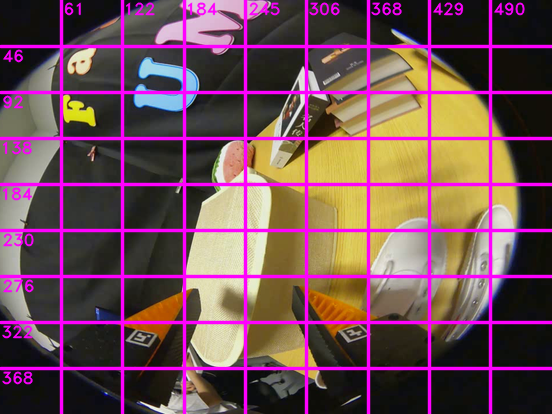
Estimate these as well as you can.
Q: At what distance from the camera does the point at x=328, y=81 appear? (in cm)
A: about 22.0 cm
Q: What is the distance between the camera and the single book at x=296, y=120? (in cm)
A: about 31.9 cm
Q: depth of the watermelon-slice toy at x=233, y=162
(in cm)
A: about 61.6 cm
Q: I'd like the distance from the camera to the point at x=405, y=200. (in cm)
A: about 21.7 cm
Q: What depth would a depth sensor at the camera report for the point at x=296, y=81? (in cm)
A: about 35.9 cm
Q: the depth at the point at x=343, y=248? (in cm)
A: about 28.3 cm
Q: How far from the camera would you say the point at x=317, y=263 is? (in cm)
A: about 24.2 cm
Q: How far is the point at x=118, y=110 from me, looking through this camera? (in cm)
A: about 55.2 cm
